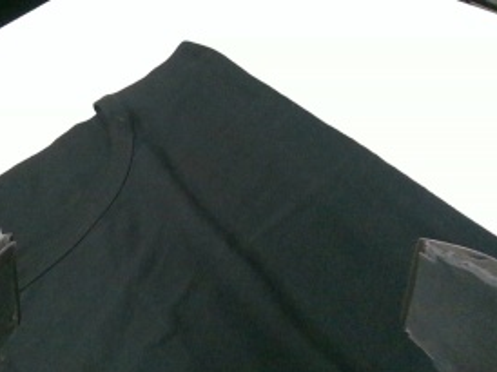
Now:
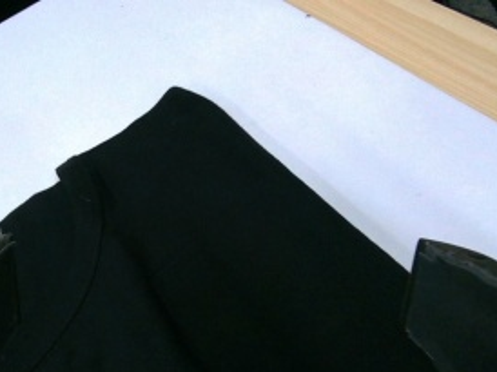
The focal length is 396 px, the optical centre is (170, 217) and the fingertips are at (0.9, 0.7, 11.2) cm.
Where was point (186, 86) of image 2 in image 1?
[195, 40]
